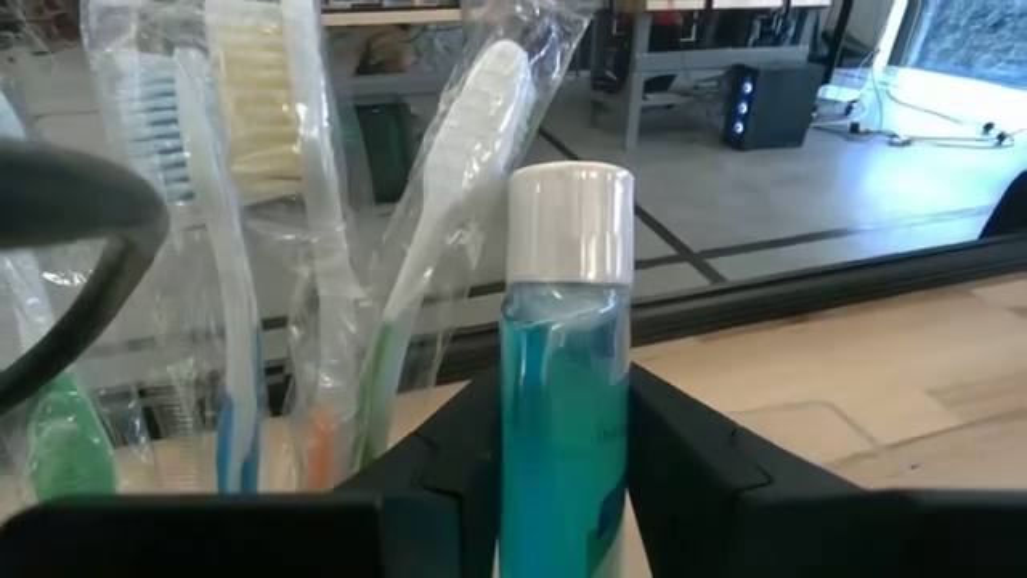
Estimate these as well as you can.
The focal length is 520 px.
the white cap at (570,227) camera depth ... 8.1 cm.
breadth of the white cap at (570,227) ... 2.0 cm.
